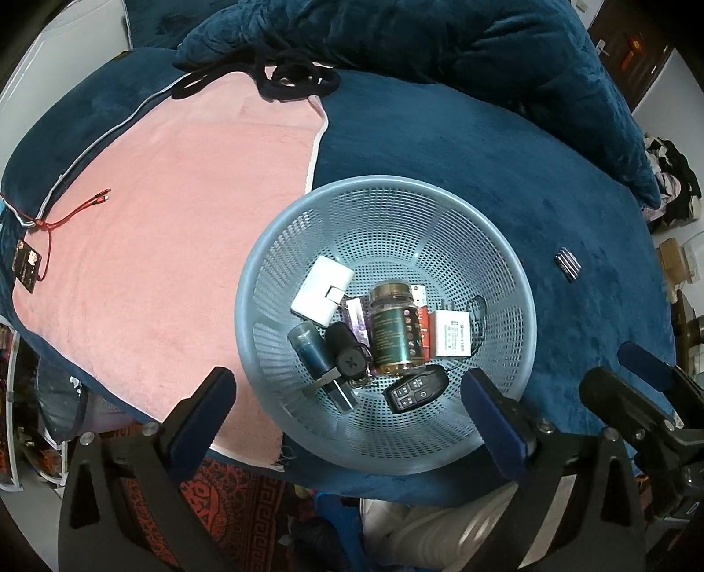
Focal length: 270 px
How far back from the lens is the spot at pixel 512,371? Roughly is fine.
approx. 201 mm
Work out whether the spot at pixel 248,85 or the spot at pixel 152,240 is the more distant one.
the spot at pixel 248,85
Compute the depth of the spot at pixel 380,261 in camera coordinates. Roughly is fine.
approx. 295 mm
